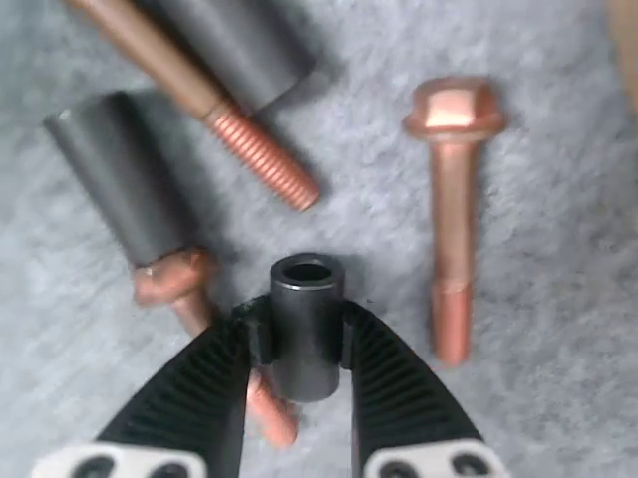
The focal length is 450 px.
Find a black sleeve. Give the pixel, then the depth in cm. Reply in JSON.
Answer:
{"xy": [306, 334], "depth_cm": 10.3}

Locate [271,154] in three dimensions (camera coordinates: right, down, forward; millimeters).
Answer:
(-12, -18, 96)

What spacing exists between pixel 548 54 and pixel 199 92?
0.239ft

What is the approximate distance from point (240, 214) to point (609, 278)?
0.319 ft

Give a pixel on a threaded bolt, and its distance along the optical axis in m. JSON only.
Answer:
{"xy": [244, 134], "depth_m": 0.093}

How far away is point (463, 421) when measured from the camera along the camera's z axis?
8.1cm

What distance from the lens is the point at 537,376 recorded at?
133mm

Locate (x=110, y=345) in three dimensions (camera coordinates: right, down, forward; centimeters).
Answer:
(-6.3, 3.0, 12.9)

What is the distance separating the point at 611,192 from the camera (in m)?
0.108

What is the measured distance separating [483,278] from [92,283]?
0.104 metres

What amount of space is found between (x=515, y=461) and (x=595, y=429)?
27 mm

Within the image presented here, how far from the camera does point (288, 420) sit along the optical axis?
136mm

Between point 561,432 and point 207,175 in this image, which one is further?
point 561,432

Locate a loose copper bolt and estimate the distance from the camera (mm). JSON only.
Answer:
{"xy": [451, 213], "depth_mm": 100}

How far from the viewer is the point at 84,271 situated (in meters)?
0.119

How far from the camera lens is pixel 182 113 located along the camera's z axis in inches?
3.95

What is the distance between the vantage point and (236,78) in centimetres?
8.2

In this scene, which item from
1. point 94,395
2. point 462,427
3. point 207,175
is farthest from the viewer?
point 94,395

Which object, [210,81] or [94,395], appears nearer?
[210,81]

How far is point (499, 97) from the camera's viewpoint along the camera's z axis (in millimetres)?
99
